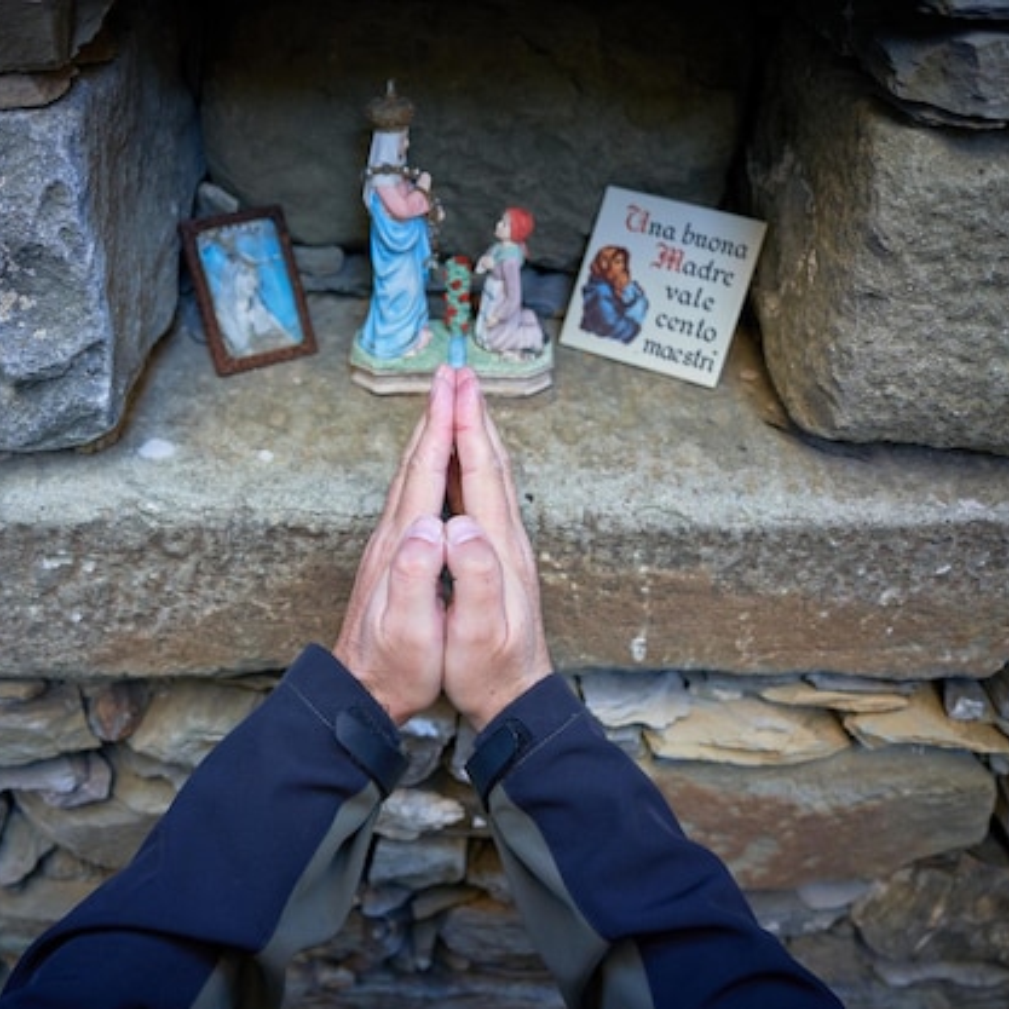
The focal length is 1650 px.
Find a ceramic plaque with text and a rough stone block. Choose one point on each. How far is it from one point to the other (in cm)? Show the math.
Ceramic plaque with text: at (661, 284), depth ≈ 123.4 cm
Rough stone block: at (598, 511), depth ≈ 111.3 cm
Offset in the image plane ≈ 18.0 cm
Depth offset = 123.4 - 111.3 = 12.1 cm
Total distance = √(offset in the image plane² + depth offset²) = √(18.0² + 12.1²) = 21.7 cm
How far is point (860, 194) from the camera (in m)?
1.05
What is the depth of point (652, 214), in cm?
123.8
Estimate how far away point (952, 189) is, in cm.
102.1
